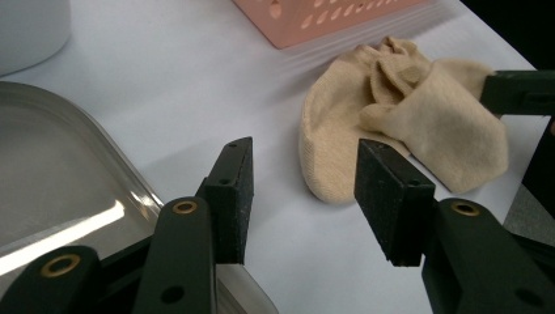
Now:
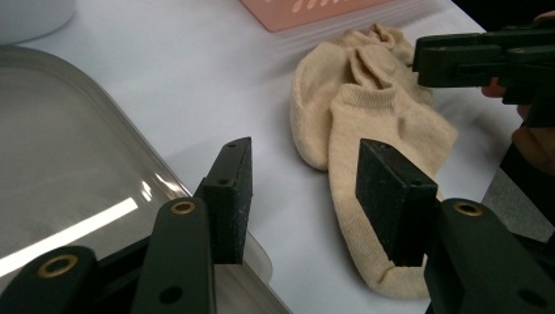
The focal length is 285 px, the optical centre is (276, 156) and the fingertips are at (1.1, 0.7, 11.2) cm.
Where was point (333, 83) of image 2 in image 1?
[344, 104]
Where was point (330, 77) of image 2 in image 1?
[341, 98]
